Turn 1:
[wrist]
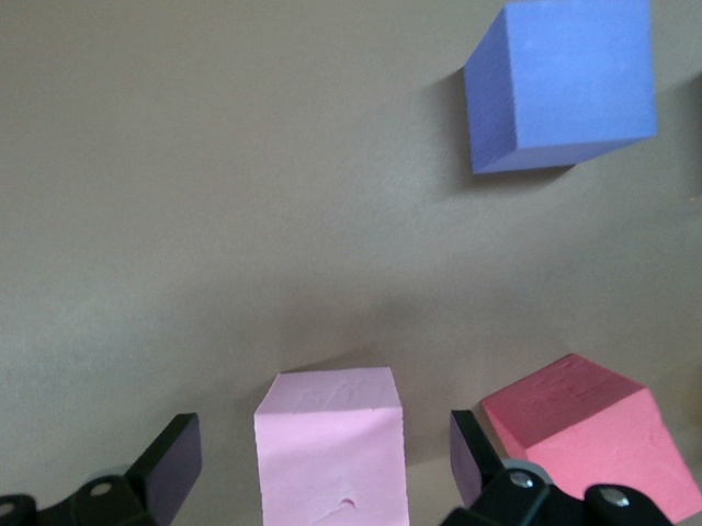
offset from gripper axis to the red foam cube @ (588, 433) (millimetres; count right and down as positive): (+113, +15)
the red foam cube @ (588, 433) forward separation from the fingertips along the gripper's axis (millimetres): 16
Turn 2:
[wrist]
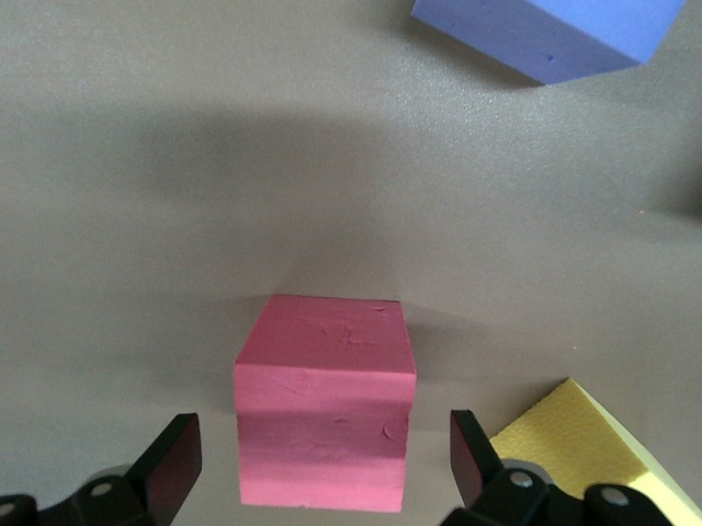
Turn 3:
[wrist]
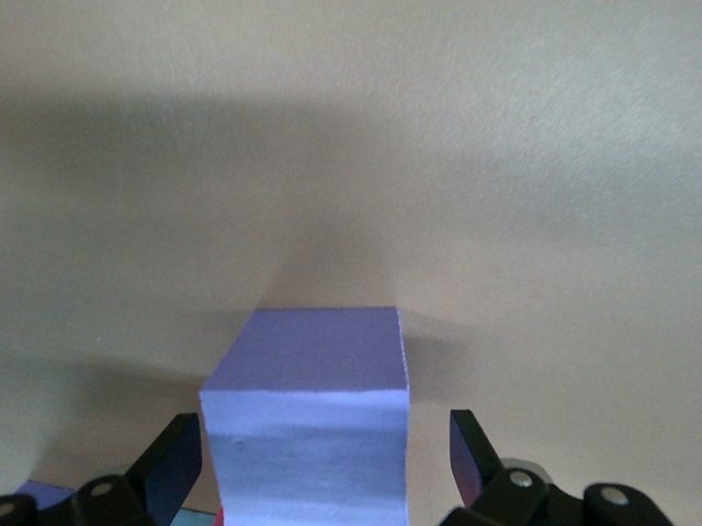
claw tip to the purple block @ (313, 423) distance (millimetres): 50
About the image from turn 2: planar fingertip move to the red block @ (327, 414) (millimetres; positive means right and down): (+2, -11)
